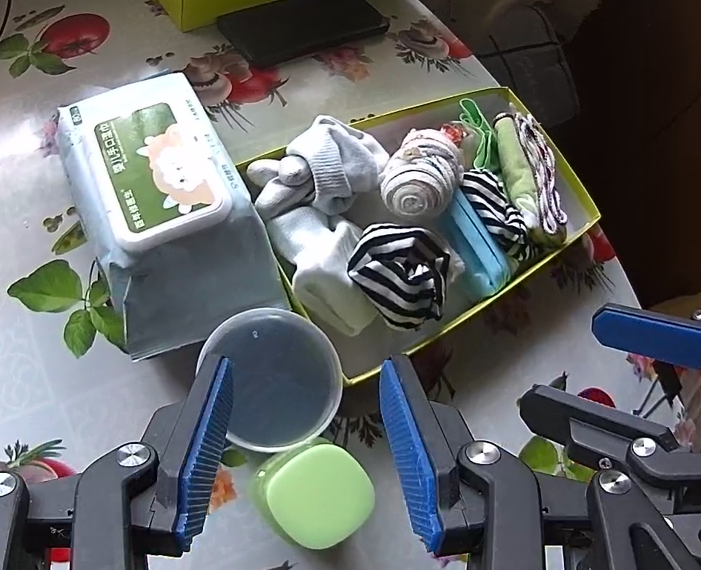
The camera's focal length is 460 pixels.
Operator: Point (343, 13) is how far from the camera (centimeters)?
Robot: 39.8 centimeters
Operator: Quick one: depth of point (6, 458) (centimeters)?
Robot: 20.1 centimeters
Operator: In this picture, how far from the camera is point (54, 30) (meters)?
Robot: 0.308 meters
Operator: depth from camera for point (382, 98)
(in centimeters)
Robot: 38.1 centimeters
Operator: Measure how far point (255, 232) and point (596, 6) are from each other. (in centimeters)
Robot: 90.2 centimeters
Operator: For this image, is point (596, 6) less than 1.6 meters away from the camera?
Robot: Yes
